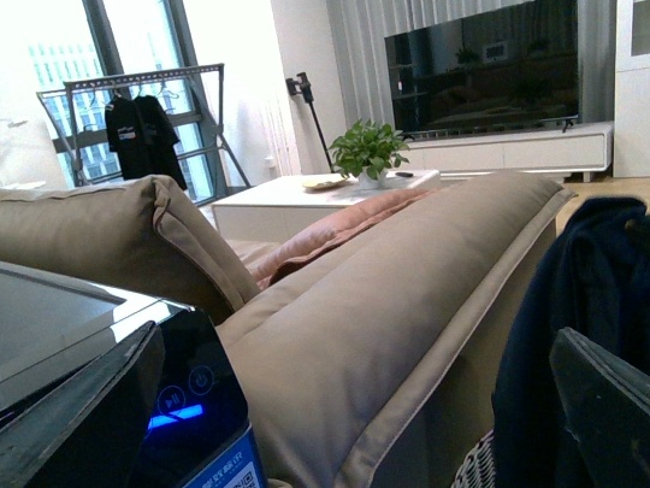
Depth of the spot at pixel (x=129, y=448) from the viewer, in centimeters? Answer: About 8.4 centimeters
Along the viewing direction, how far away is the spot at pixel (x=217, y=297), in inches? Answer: About 29.7 inches
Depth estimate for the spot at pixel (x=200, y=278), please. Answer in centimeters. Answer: About 73.2 centimeters
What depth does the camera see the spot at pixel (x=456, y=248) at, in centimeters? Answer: About 75.4 centimeters
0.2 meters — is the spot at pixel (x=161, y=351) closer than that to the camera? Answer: Yes
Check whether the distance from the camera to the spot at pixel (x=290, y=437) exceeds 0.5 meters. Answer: No
